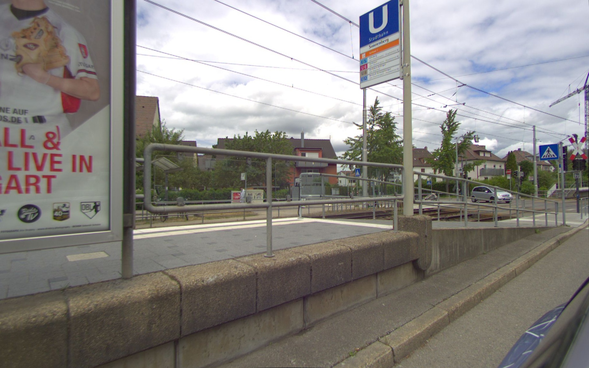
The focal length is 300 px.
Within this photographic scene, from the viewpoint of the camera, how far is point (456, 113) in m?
47.8

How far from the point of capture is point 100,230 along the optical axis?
10516 millimetres

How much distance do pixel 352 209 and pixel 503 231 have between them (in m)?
11.9

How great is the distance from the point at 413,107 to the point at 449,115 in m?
49.3

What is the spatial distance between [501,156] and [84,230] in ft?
262

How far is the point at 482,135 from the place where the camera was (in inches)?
1198

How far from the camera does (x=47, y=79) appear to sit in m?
1.70

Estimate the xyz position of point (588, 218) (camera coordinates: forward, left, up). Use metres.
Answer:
(13.19, -12.90, -1.59)

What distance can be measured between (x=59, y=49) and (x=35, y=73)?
0.19 meters

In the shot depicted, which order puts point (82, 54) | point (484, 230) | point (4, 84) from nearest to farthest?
point (4, 84)
point (82, 54)
point (484, 230)

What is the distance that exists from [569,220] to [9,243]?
20082mm

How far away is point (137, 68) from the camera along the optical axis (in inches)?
83.4

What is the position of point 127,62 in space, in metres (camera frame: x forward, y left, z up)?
(1.96, 1.05, 0.73)

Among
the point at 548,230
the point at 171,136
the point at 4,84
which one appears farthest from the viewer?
the point at 171,136

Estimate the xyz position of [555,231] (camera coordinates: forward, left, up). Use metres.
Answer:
(8.81, -7.68, -1.43)

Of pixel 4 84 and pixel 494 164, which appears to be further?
pixel 494 164

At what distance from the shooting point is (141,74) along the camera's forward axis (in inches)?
76.6

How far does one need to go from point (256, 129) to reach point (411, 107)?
3239 centimetres

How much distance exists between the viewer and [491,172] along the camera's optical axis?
61.8 meters

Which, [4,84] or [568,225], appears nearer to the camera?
[4,84]

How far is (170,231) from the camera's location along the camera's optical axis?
10731mm

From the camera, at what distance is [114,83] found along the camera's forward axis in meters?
1.92
